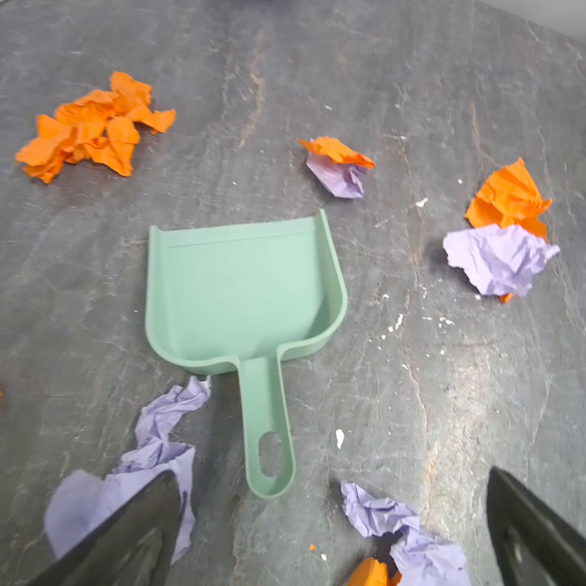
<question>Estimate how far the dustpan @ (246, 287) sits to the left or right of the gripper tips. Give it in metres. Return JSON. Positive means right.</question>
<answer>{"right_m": -0.070}</answer>
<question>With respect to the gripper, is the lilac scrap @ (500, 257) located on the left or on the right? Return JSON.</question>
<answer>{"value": "right"}</answer>
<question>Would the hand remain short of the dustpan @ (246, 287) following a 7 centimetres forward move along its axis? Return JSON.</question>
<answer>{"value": true}</answer>
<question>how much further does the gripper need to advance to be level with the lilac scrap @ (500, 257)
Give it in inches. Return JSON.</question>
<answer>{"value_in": 8.2}</answer>
